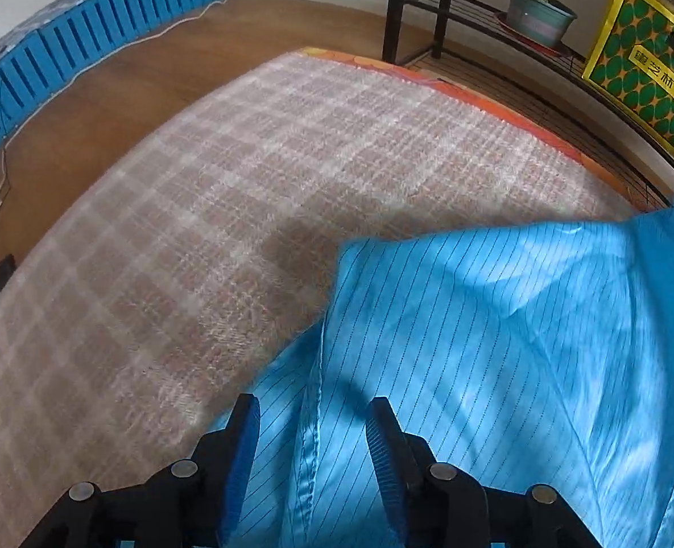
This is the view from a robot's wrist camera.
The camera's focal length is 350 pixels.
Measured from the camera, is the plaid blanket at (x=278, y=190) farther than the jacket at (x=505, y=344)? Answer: Yes
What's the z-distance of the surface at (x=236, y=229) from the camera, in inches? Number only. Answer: 6.8
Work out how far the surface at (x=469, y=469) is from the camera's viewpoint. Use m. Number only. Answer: 0.110
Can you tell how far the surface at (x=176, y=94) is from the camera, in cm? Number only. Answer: 77.6
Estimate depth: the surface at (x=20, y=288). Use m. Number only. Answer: 0.165
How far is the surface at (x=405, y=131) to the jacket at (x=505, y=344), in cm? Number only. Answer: 14.7
